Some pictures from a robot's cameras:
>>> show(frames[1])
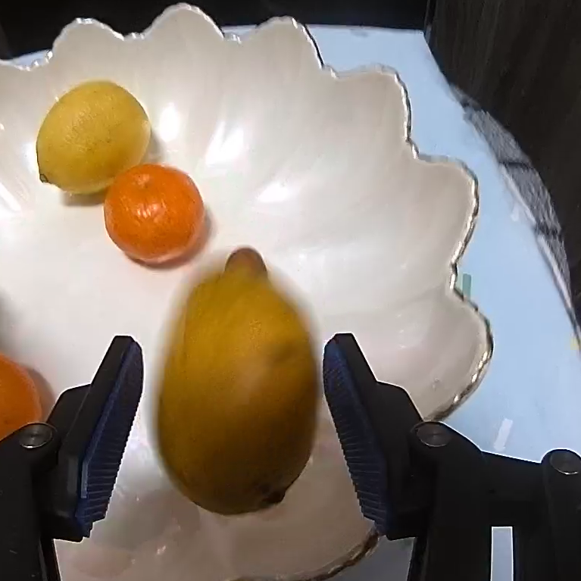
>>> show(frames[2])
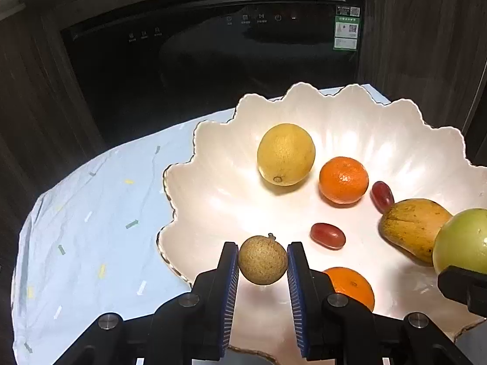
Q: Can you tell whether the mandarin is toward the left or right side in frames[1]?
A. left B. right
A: A. left
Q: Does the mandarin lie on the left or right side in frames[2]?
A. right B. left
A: A. right
